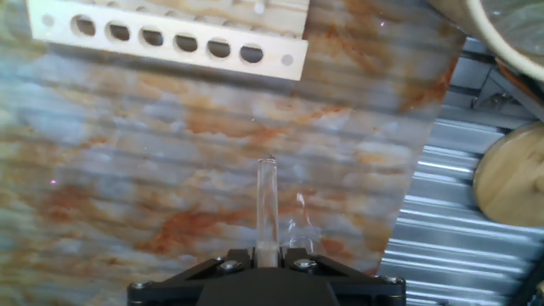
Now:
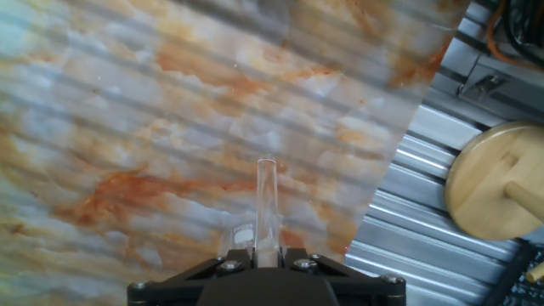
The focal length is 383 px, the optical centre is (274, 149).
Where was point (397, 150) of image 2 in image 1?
[419, 163]
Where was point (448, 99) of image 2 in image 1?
[463, 111]
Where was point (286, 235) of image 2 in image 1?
[325, 243]
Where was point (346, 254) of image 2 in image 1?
[388, 251]
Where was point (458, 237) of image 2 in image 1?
[498, 227]
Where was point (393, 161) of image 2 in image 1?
[418, 172]
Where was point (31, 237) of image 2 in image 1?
[124, 266]
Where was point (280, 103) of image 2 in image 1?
[299, 141]
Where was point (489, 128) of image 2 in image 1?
[511, 131]
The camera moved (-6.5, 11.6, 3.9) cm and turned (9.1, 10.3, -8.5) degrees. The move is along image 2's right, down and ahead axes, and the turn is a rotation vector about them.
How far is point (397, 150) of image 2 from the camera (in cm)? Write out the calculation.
Same point in image 1: (419, 163)
Lens distortion: small
Without the rotation = (419, 163) rotated by (-9.1, -10.3, 8.5) degrees = (339, 238)
Disparity in y = 238 - 150 = 88 px
Pixels from centre = 238 - 149 = 89 px
Depth = (focal length * move down - pixels from centre * move ahead) / disparity = (383 * 11.6 - 89 * 3.9) / 88 = (4442.8 - 347.1) / 88 = 4095.7 / 88 = 46.5 cm
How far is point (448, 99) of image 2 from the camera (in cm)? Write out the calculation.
Same point in image 1: (463, 111)
Lens distortion: small
Without the rotation = (463, 111) rotated by (-9.1, -10.3, 8.5) degrees = (383, 194)
Disparity in y = 194 - 99 = 95 px
Pixels from centre = 194 - 149 = 45 px
Depth = (focal length * move down - pixels from centre * move ahead) / disparity = (383 * 11.6 - 45 * 3.9) / 95 = (4442.8 - 175.5) / 95 = 4267.3 / 95 = 44.9 cm
